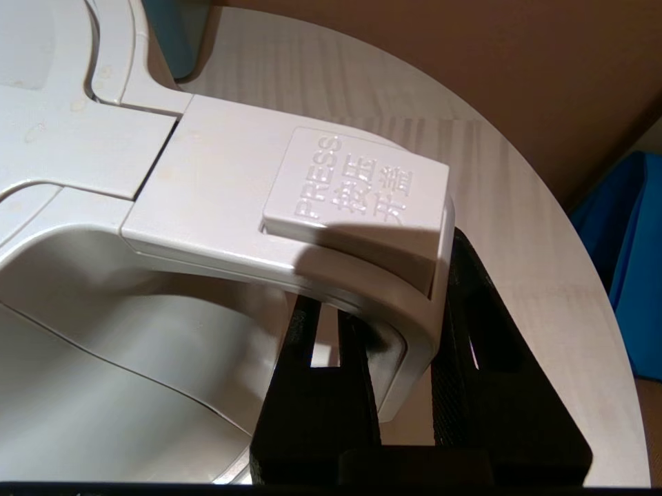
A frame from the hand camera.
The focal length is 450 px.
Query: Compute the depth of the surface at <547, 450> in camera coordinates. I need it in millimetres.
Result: Roughly 65 millimetres from the viewpoint.
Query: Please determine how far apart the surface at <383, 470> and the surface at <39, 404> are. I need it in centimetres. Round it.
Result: Around 8 centimetres.
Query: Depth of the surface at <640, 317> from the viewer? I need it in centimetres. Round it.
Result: About 42 centimetres.
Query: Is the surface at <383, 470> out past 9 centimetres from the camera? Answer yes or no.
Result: No.
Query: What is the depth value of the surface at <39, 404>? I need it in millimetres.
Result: Maybe 103 millimetres.
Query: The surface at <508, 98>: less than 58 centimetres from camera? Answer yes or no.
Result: Yes.
